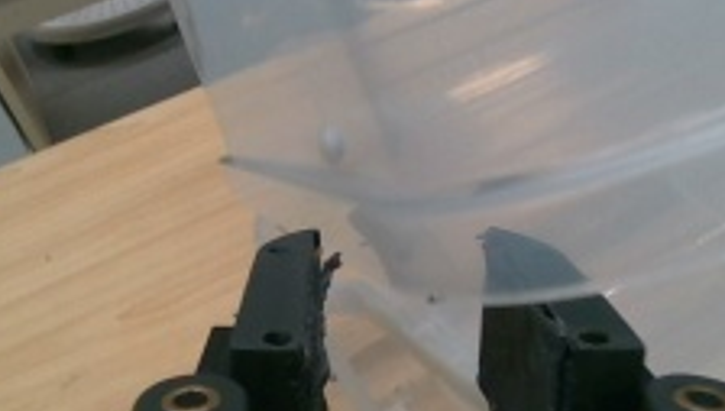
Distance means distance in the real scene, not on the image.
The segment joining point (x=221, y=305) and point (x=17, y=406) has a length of 0.103m.
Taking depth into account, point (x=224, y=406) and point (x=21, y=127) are 1.473m apart.
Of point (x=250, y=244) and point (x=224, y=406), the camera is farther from point (x=250, y=244).
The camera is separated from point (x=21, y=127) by 1.373m.
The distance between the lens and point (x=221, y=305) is 0.338m.
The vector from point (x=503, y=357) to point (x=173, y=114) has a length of 0.412m.
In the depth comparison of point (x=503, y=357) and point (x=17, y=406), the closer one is point (x=503, y=357).
